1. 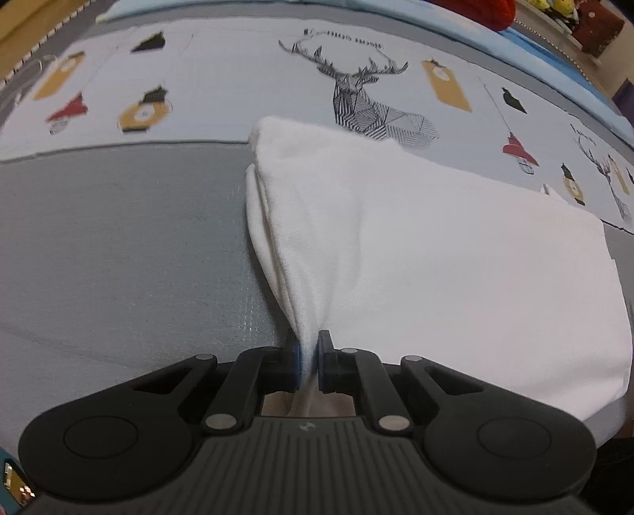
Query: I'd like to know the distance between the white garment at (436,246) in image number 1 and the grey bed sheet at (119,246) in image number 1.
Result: 0.249 meters
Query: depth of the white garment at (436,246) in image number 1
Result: 0.197 meters
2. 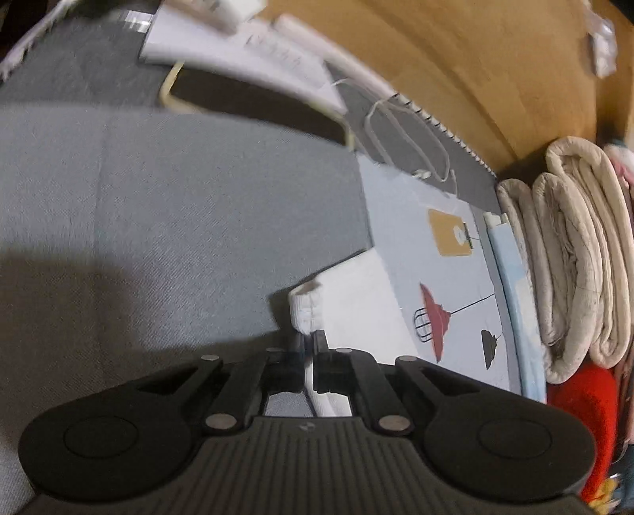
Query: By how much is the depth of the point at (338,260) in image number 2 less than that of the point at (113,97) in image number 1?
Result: 0.050 meters
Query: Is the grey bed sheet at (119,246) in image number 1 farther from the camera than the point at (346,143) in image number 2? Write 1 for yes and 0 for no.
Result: 0
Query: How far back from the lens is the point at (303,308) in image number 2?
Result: 0.170 meters
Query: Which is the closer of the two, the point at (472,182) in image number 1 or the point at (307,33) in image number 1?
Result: the point at (472,182) in image number 1
